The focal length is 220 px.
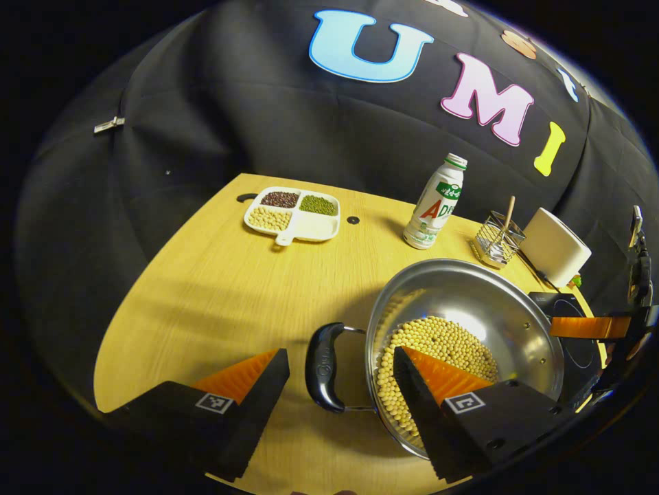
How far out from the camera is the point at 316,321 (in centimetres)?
23.2

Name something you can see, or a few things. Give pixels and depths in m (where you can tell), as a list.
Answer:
- cooktop (579, 352)
- steel pot (469, 289): 0.252 m
- wooden table (208, 295): 0.223 m

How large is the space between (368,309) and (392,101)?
0.569 m

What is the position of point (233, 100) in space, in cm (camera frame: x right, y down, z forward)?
(-24.0, -40.9, 38.2)

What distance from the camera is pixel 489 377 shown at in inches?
7.01

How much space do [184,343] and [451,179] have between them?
44.2 centimetres

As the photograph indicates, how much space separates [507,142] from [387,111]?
44.8 centimetres

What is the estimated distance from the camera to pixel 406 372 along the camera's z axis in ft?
0.351

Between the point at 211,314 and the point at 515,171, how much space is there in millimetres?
966

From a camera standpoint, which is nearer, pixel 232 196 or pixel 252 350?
pixel 252 350

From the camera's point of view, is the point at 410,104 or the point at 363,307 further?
the point at 410,104

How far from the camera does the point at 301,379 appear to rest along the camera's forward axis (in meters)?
0.172

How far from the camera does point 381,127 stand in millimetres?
496

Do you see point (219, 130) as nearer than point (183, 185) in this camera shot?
Yes

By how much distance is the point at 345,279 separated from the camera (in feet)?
0.971

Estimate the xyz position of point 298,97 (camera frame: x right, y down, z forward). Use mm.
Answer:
(-81, -417, 419)

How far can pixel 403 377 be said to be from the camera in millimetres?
109

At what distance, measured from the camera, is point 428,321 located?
0.244 metres
